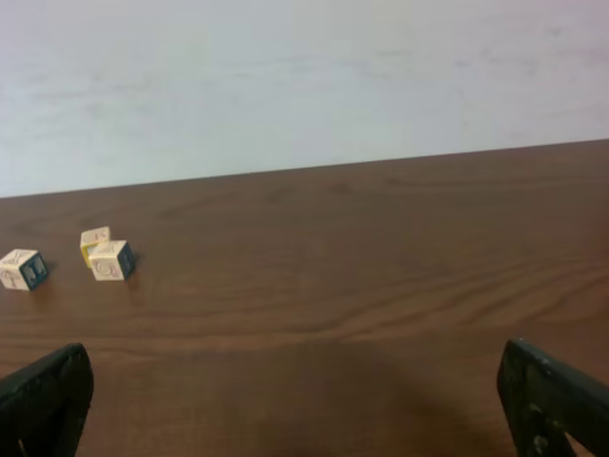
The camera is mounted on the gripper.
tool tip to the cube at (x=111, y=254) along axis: 28.1cm
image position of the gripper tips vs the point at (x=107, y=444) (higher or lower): higher
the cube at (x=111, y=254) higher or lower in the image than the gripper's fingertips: higher
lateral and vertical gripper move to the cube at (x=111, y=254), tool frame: 17.4cm to the left, 12.0cm down
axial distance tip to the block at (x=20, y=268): 27.3cm
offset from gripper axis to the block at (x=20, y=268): 26.2cm to the left, 13.2cm down
